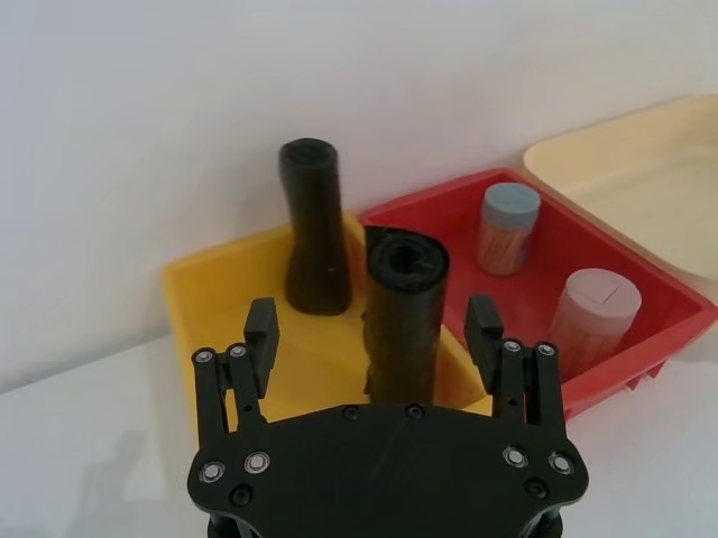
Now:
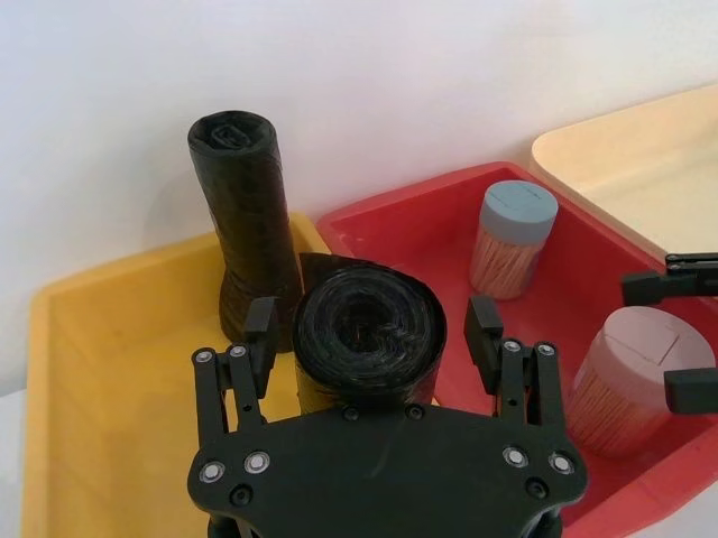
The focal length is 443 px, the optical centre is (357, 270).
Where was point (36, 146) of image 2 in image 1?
[179, 165]
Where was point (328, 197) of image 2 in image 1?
[366, 198]
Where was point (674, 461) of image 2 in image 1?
[609, 363]
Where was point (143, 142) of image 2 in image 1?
[243, 160]
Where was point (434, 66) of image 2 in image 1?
[445, 99]
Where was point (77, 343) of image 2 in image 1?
[188, 306]
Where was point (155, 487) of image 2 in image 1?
hidden
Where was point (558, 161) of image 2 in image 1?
[546, 167]
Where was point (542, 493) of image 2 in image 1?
on the gripper
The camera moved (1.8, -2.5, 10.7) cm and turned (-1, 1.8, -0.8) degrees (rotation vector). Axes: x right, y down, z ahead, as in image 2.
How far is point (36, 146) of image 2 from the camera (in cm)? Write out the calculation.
Same point in image 1: (179, 165)
Lens distortion: small
Corrected for the turn = (179, 165) rotated by (1, -1.8, 0.8) degrees = (163, 153)
Parallax in x = 163 - 36 = 127 px
Pixels from centre = 163 - 357 = -194 px
Depth = (focal length * move right - pixels from centre * move ahead) / parallax = (443 * 1.8 - (-194) * 10.7) / 127 = (797.4 - (-2075.8)) / 127 = 2873.2 / 127 = 22.6 cm
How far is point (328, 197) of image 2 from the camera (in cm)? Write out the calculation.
Same point in image 1: (366, 198)
Lens distortion: small
Corrected for the turn = (366, 198) rotated by (1, -1.8, 0.8) degrees = (353, 190)
Parallax in x = 353 - 328 = 25 px
Pixels from centre = 353 - 357 = -4 px
Depth = (focal length * move right - pixels from centre * move ahead) / parallax = (443 * 1.8 - (-4) * 10.7) / 25 = (797.4 - (-42.8)) / 25 = 840.2 / 25 = 33.6 cm
